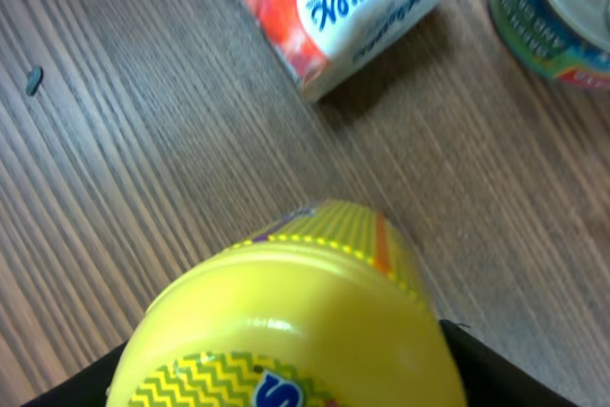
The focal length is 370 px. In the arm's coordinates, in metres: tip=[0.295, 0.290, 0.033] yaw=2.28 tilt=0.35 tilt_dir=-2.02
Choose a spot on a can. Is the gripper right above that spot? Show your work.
Can: pixel (294, 323)
Spot straight below the gripper: (322, 282)
Error right in the picture ~ 0.005 m, ignoring height (the point only appears left of the landing spot because of the viewpoint)
Error up in the picture ~ 0.022 m, ignoring height (the point only appears below the landing spot because of the viewpoint)
Picture right, in the arm's axes = (cos(yaw), sin(yaw)) = (cos(2.28), sin(2.28)) = (-0.651, 0.759)
Picture up, in the arm's axes = (-sin(yaw), cos(yaw)) = (-0.759, -0.651)
Move = error right * picture right + error up * picture up = 0.005 * (-0.651, 0.759) + 0.022 * (-0.759, -0.651) = (-0.020, -0.011) m
Goal = tip + move = (0.295, 0.290) + (-0.020, -0.011) = (0.275, 0.279) m
Length of the move = sqrt((-0.020)**2 + (-0.011)**2) = 0.023 m
Lined up (within 0.02 m)? 0.023 >= 0.02, so no
